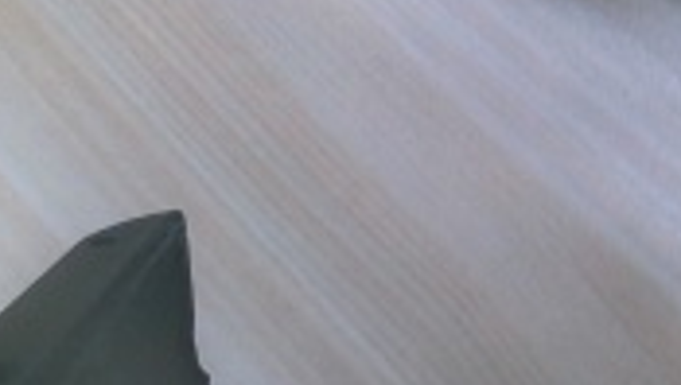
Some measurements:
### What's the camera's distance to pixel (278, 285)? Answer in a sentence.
Pixel (278, 285) has a depth from the camera of 7.0 in.

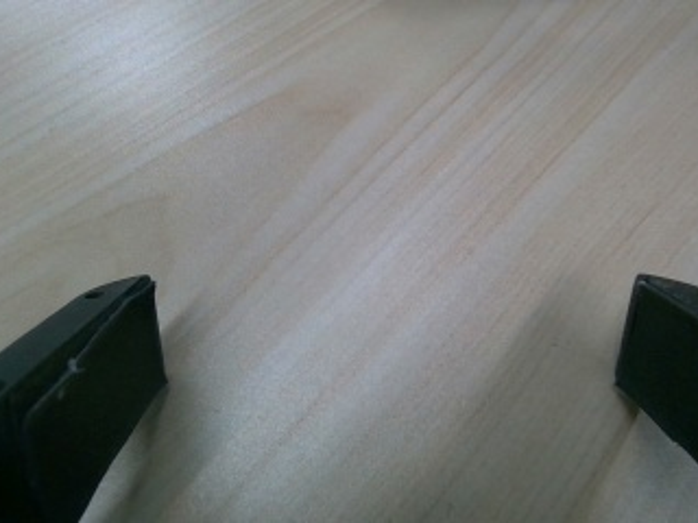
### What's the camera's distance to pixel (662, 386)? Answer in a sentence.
Pixel (662, 386) has a depth from the camera of 3.2 in.

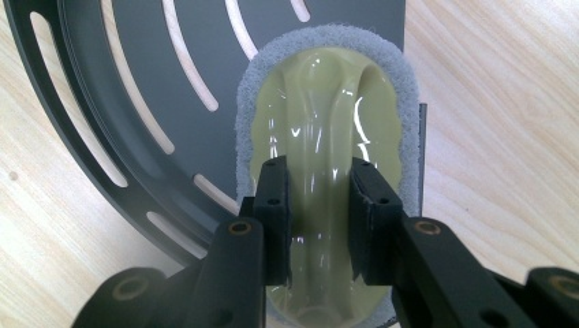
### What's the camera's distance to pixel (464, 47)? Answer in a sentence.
Pixel (464, 47) has a depth from the camera of 7.3 in.

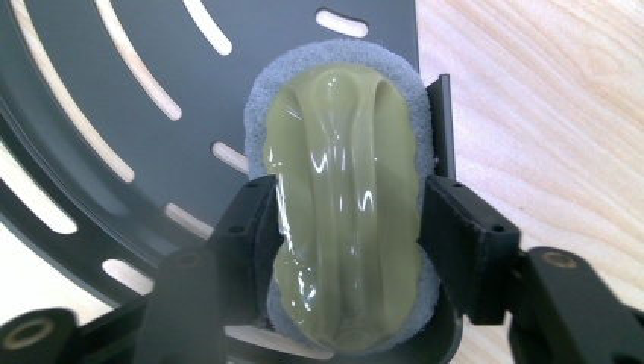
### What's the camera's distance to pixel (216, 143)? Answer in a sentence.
Pixel (216, 143) has a depth from the camera of 6.4 in.

